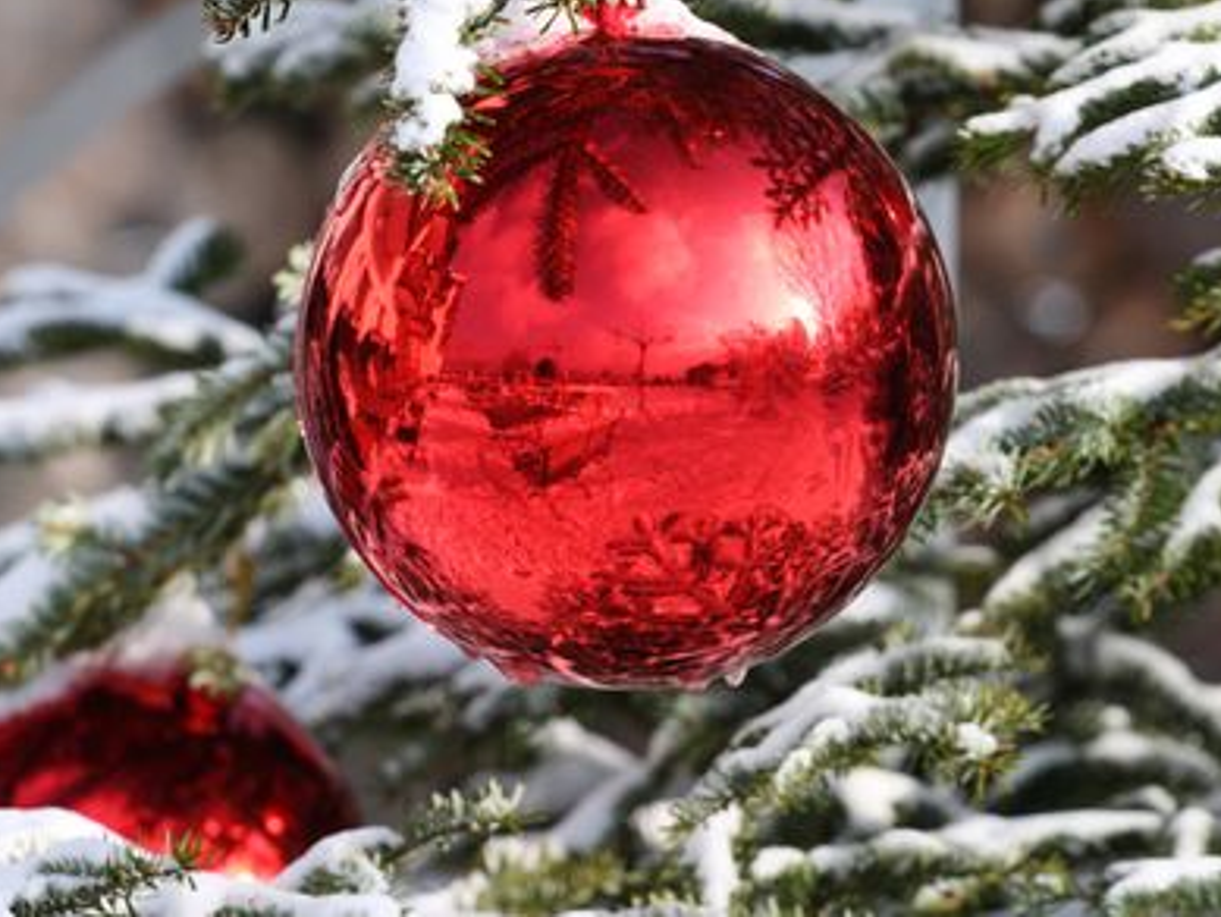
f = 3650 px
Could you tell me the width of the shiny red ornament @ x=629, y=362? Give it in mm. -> 140 mm.
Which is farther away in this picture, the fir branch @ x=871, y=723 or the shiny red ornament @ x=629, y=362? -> The fir branch.
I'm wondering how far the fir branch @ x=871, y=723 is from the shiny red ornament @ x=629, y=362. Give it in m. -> 0.183 m.
